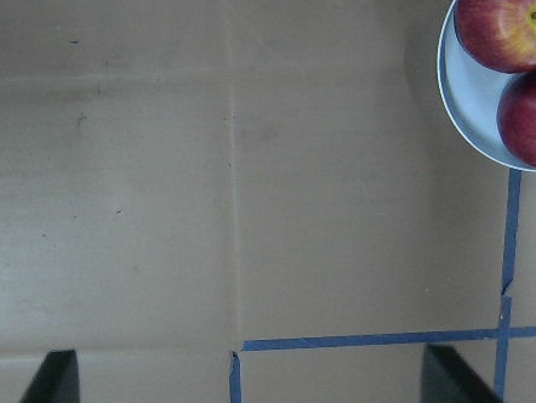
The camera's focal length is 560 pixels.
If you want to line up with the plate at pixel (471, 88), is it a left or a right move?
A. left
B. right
B.
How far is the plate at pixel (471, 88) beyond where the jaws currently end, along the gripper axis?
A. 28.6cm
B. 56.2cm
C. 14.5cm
A.
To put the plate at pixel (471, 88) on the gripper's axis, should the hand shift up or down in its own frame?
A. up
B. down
A.
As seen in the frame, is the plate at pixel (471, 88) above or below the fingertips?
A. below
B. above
B.
